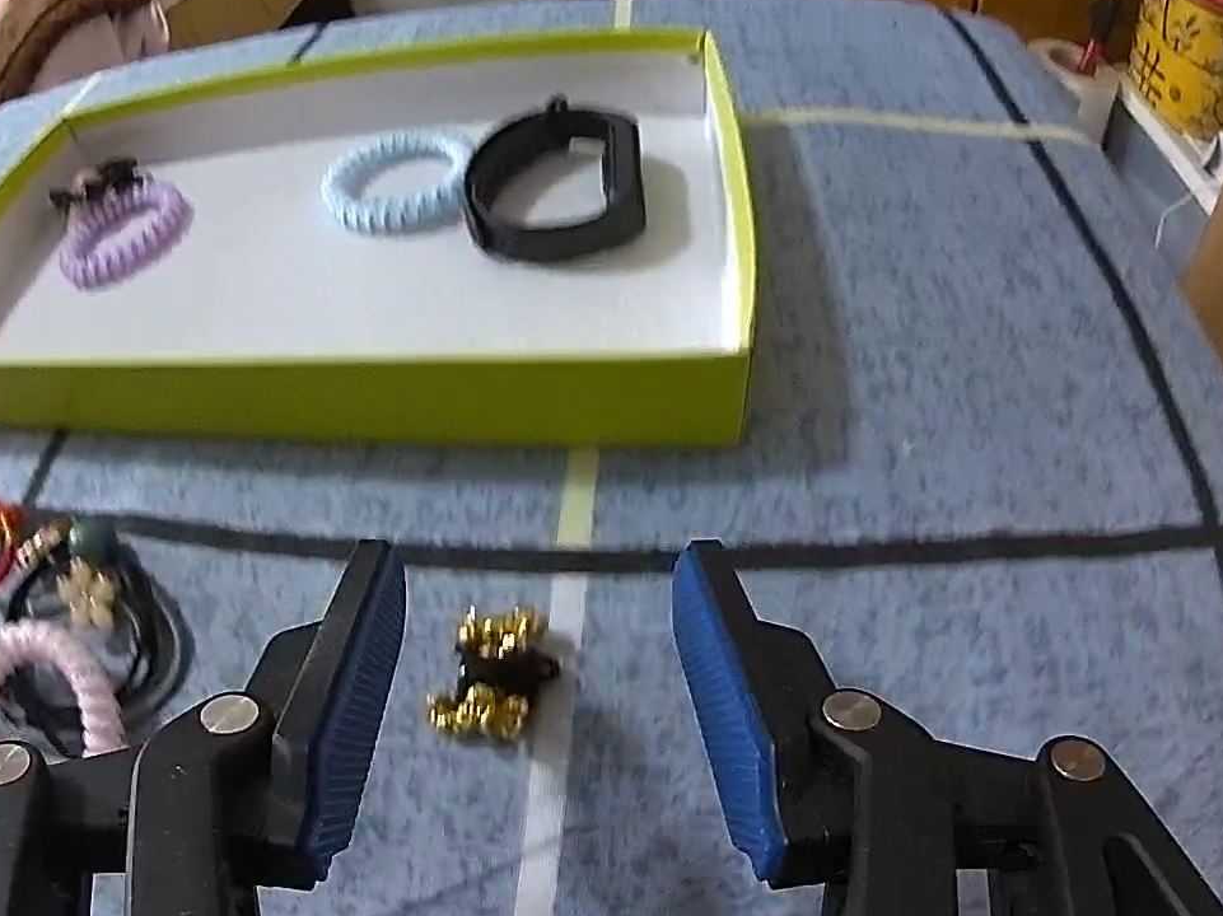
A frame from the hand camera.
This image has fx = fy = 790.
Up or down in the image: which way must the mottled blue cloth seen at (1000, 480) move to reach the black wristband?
up
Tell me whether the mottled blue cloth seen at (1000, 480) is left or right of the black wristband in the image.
right
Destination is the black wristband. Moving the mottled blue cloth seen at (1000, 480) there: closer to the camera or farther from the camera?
farther
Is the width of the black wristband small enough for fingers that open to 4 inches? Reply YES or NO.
YES.
